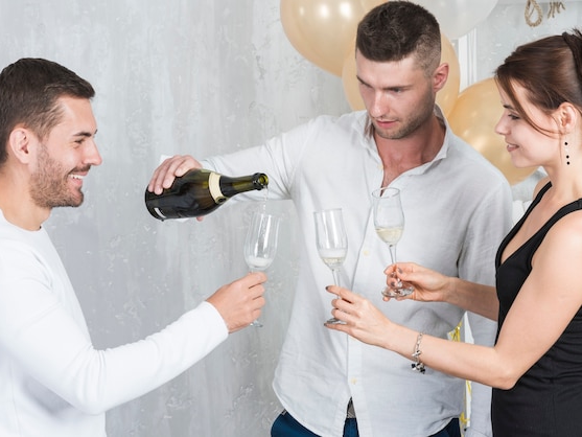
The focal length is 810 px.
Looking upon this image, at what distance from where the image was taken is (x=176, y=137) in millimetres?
2600

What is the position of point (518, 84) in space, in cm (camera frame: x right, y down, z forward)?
(40, -24, 143)

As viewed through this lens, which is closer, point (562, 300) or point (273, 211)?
point (562, 300)

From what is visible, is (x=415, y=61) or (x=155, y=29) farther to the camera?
(x=155, y=29)

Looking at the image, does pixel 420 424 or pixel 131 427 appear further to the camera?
pixel 131 427

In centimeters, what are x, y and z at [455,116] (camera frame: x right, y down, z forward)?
(48, -30, 234)

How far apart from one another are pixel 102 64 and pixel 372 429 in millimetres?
1317

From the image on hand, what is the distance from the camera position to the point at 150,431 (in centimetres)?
259

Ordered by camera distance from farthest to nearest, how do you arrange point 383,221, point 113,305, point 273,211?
point 273,211 > point 113,305 > point 383,221

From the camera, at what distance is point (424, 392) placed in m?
1.82

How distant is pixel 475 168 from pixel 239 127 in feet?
3.84

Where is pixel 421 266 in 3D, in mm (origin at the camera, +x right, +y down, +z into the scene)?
(287, 105, 1769)

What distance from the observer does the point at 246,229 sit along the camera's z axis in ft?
9.45

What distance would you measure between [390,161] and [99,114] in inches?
37.8

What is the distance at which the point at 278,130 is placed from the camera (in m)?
2.92

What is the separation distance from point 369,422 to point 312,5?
1102 millimetres

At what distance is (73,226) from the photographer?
2.35m

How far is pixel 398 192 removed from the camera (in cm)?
158

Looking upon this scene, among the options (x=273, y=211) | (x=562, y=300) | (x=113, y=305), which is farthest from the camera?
(x=273, y=211)

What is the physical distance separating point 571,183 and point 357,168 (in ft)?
1.91

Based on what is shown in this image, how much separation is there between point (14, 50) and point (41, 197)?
915 mm

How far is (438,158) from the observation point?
1831 mm

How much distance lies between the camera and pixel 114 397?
1316 mm
